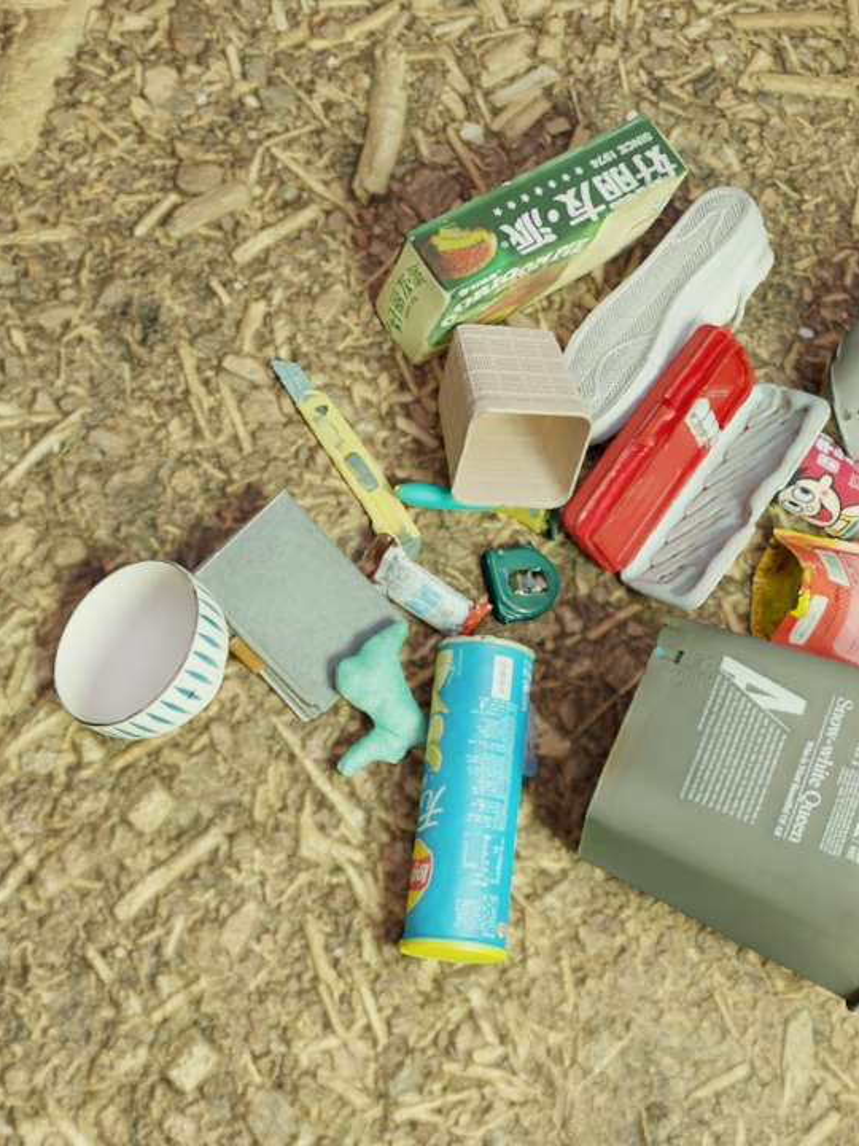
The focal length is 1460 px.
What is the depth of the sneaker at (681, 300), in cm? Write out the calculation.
Edges: (761, 213), (584, 401)
Real size parallel to the image plane ≈ 20.4 cm
Apparent size = sqrt((761 - 584)^2 + (401 - 213)^2) = 258 px
Depth = focal length * real size / apparent size = 1460 * 20.4 / 258 = 115.4 cm
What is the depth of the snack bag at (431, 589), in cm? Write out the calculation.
Edges: (366, 552), (476, 627)
Real size parallel to the image plane ≈ 9.5 cm
Apparent size = sqrt((476 - 366)^2 + (627 - 552)^2) = 133 px
Depth = focal length * real size / apparent size = 1460 * 9.5 / 133 = 104.3 cm
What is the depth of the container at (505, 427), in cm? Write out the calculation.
Edges: (512, 326), (512, 507)
Real size parallel to the image plane ≈ 13.2 cm
Apparent size = 507 - 326 = 181 px
Depth = focal length * real size / apparent size = 1460 * 13.2 / 181 = 106.5 cm
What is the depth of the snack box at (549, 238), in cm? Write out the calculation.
Edges: (379, 318), (680, 158)
Real size parallel to the image plane ≈ 26.2 cm
Apparent size = sqrt((680 - 379)^2 + (318 - 158)^2) = 341 px
Depth = focal length * real size / apparent size = 1460 * 26.2 / 341 = 112.2 cm
